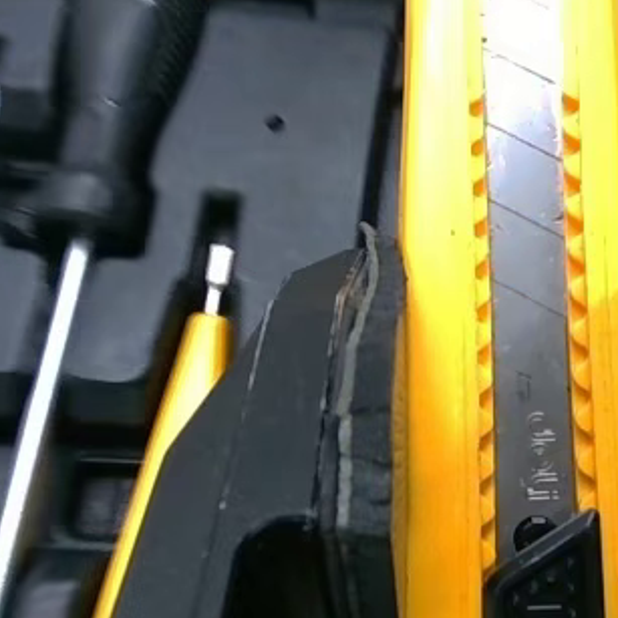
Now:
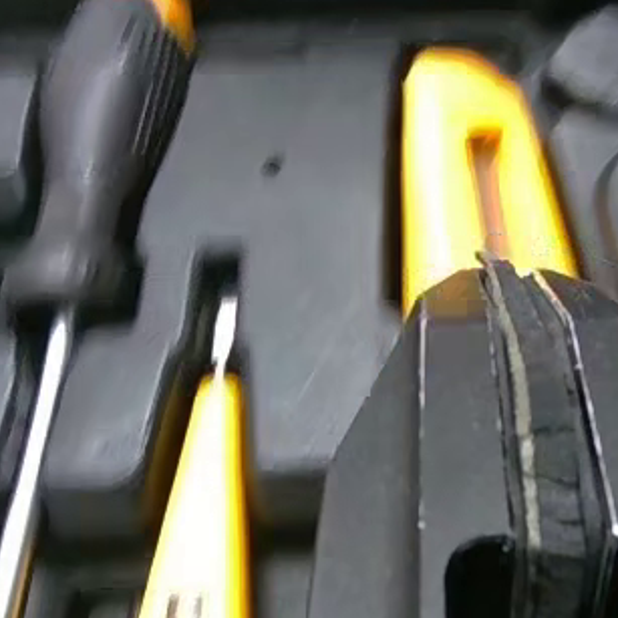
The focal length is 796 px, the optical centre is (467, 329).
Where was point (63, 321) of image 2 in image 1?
[83, 238]
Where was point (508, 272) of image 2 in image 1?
moved
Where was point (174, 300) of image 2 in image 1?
[179, 234]
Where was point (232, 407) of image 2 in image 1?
[220, 332]
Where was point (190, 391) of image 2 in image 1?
[185, 317]
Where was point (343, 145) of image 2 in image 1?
[338, 111]
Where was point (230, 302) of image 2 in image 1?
[226, 240]
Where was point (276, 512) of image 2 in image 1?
hidden
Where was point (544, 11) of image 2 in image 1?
out of view
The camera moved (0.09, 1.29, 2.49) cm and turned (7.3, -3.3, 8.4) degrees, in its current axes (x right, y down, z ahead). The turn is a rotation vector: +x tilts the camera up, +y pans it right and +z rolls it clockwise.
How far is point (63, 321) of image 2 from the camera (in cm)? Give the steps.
Same point in image 1: (83, 238)
Lens distortion: small
With the camera's turn undone = (83, 238) rotated by (-7.3, 3.3, -8.4) degrees = (137, 393)
Disparity in x = 137 - 63 = 74 px
Pixels from centre = 137 - 467 = -330 px
Depth = (focal length · move right - pixels from centre · move ahead) / disparity = (796 · 0.09 - (-330) · 2.49) / 74 = (71.64 - (-821.7)) / 74 = 893.34 / 74 = 12.1 cm
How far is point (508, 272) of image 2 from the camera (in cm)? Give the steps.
Same point in image 1: it moved, so can't triangulate
Depth by eye ≈ 9.0 cm
